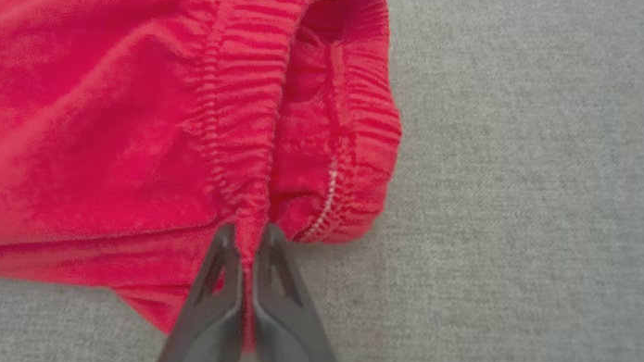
> Pick the nearer of the surface at (642, 96) and the surface at (570, 188).
surface at (570, 188)
> If you measured from the camera, how much farther would the surface at (528, 109) be than the surface at (561, 230) (m)?
0.025
> How far into the scene is the surface at (533, 49), counting from the camera (m)?
0.173
> What distance separates the surface at (11, 294) from the camera (m)?
0.114
> Give me the depth of the surface at (609, 88). Answer in m.
0.162
